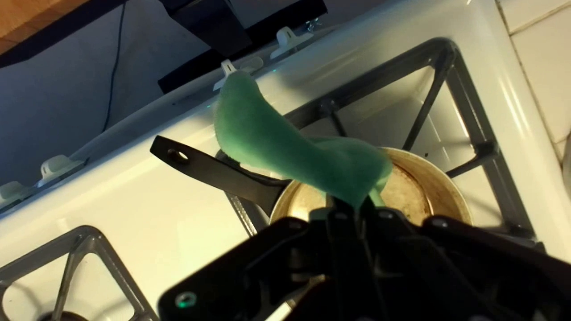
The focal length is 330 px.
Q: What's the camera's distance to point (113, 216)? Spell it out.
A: Thirty-six centimetres.
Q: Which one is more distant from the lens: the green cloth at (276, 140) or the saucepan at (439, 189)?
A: The saucepan.
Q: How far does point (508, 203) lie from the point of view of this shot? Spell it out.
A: Thirty-three centimetres.
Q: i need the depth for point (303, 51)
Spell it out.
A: Thirty-two centimetres.
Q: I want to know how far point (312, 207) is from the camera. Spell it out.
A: Thirty-one centimetres.
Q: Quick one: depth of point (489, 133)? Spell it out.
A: Thirty-two centimetres.
